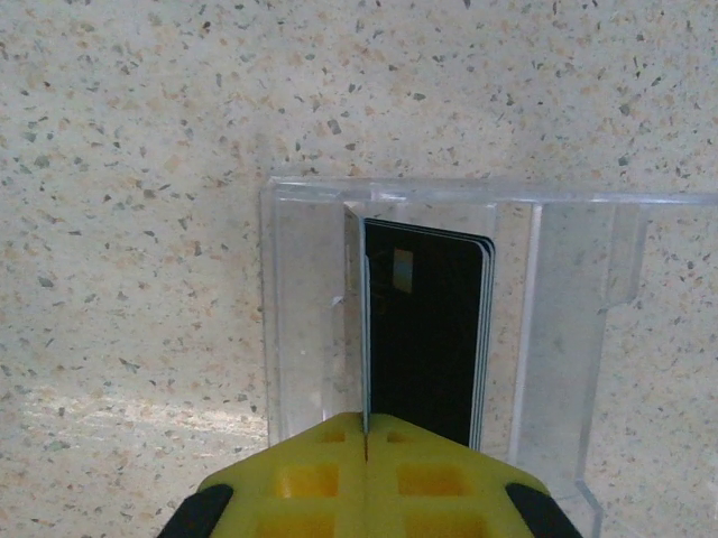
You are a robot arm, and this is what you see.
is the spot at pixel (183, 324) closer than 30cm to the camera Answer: yes
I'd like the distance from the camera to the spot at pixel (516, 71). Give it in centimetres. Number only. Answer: 14.1
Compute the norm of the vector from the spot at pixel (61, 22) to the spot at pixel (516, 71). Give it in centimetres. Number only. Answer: 13.3
